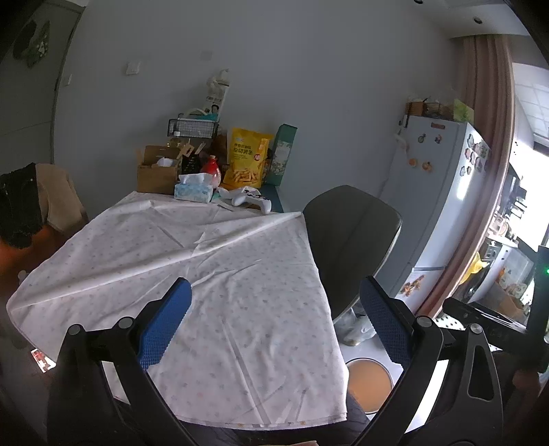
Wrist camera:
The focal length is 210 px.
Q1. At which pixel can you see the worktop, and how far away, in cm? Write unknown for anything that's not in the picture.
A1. 192,274, 42.8 cm

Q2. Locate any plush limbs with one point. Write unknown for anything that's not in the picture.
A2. unknown

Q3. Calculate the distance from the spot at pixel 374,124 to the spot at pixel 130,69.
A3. 159.7 cm or so.

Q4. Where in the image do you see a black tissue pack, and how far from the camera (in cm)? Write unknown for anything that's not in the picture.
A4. unknown

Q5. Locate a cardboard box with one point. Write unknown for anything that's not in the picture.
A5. 156,171

